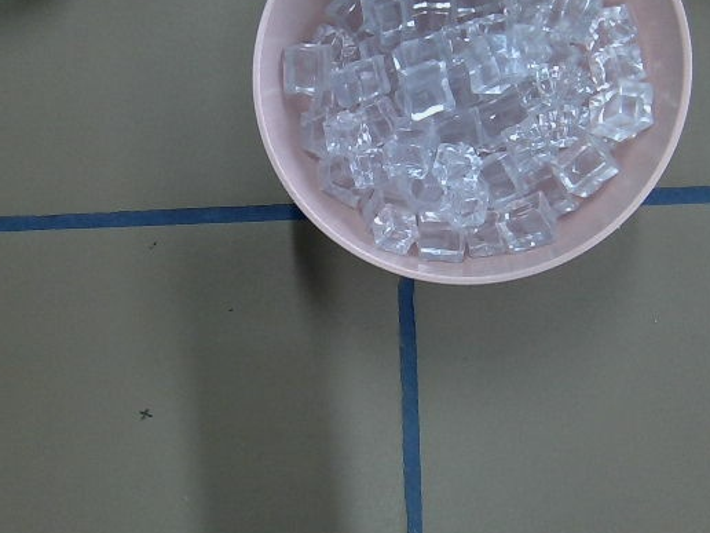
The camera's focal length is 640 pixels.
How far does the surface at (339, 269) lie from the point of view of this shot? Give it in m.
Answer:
0.398 m
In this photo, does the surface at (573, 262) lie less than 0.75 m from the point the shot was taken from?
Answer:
yes
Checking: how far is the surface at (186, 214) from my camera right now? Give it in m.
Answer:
0.404 m
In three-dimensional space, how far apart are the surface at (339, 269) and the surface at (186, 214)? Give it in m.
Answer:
0.105 m
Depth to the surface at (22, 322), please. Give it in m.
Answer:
0.408 m
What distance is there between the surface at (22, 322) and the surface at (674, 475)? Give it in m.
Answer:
0.416 m
